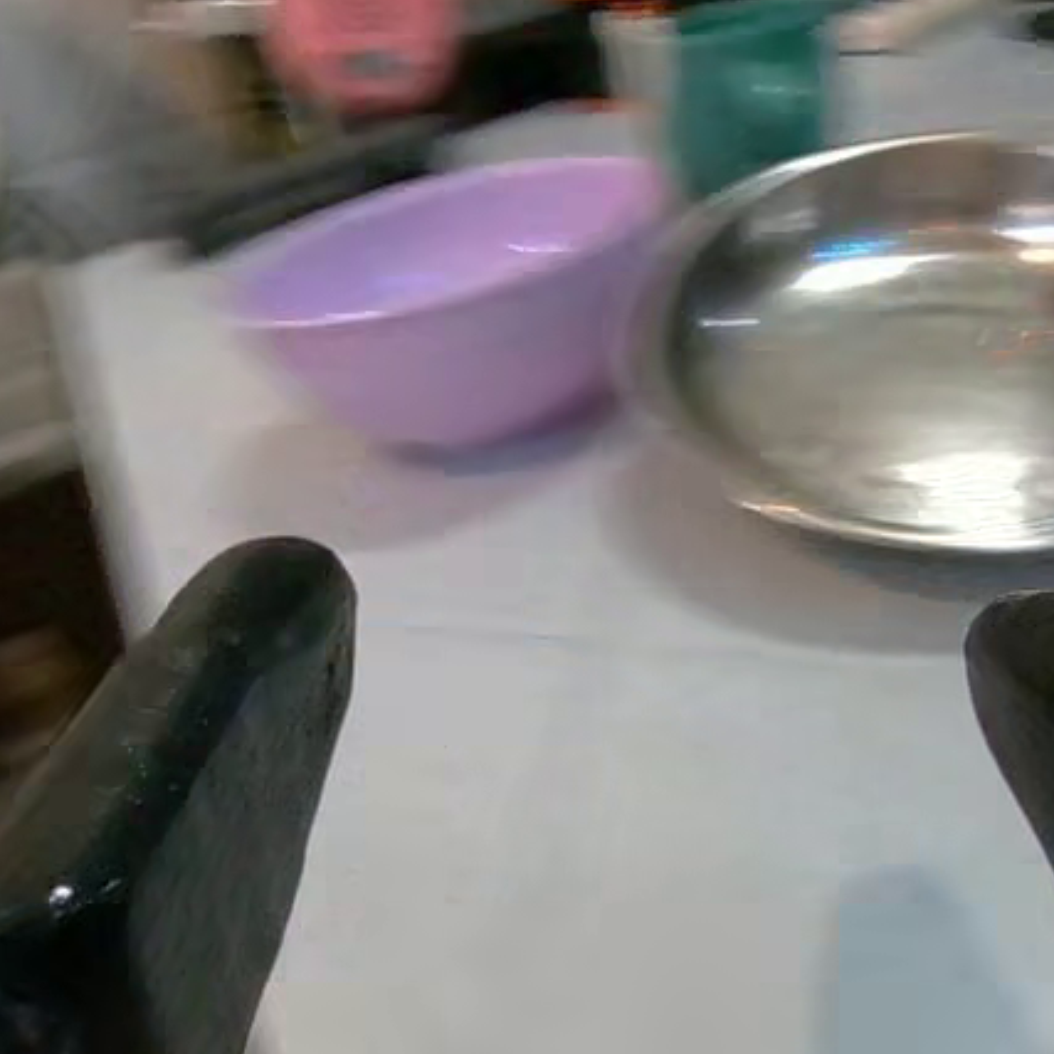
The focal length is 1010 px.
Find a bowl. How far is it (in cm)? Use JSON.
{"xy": [450, 312], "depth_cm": 26.1}
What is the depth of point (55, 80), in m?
0.919
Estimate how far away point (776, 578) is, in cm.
24.0
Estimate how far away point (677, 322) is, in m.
0.278
